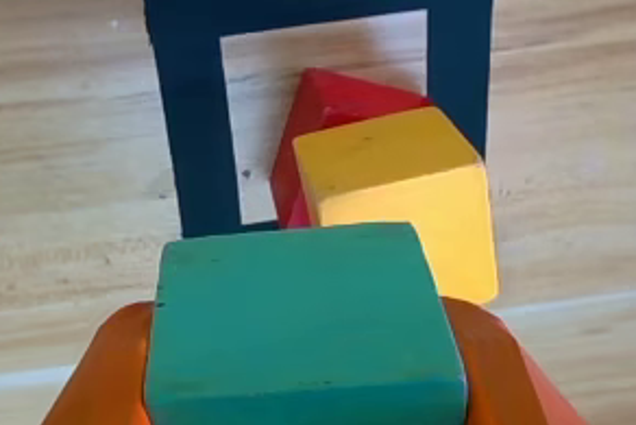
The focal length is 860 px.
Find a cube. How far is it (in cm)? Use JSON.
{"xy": [306, 375], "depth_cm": 11.3}
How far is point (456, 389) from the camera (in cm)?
11.1
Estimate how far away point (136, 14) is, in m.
0.25
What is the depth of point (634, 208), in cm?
29.4
